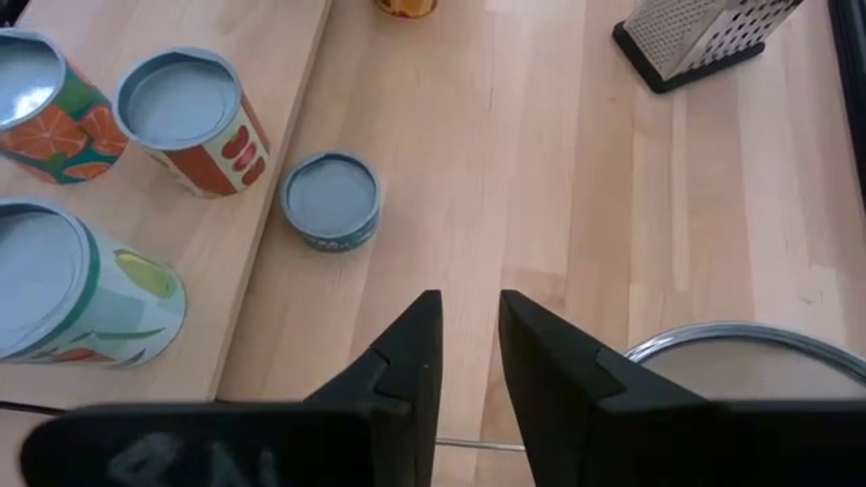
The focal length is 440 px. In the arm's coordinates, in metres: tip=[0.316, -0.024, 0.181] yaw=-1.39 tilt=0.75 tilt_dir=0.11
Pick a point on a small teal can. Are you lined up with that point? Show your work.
Small teal can: at (329, 195)
Where the gripper would land if it went straight down: (427, 383)
Offset right in the picture ≈ -0.070 m
Offset up in the picture ≈ 0.118 m
Picture right, in the arm's axes = (cos(yaw), sin(yaw)) = (cos(-1.39), sin(-1.39)) = (0.180, -0.984)
Picture up, in the arm's axes = (-sin(yaw), cos(yaw)) = (0.984, 0.180)
Move = offset right × picture right + offset up × picture up = -0.070 × (0.180, -0.984) + 0.118 × (0.984, 0.180) = (0.104, 0.090) m
New position = tip + move = (0.316, -0.024) + (0.104, 0.090) = (0.420, 0.066) m
Length of the move = √(0.104² + 0.090²) = 0.138 m
Lined up (within 0.02 m)? 0.138 ≥ 0.02, so no
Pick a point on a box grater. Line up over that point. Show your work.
Box grater: at (684, 38)
Where the gripper would land if it went straight down: (427, 383)
Offset right in the picture ≈ 0.199 m
Offset up in the picture ≈ 0.258 m
Picture right, in the arm's axes = (cos(yaw), sin(yaw)) = (cos(-1.39), sin(-1.39)) = (0.180, -0.984)
Picture up, in the arm's axes = (-sin(yaw), cos(yaw)) = (0.984, 0.180)
Move = offset right × picture right + offset up × picture up = 0.199 × (0.180, -0.984) + 0.258 × (0.984, 0.180) = (0.290, -0.149) m
New position = tip + move = (0.316, -0.024) + (0.290, -0.149) = (0.606, -0.173) m
Length of the move = √(0.290² + (-0.149)²) = 0.326 m
Lined up already (within 0.02 m)? 0.326 ≥ 0.02, so no
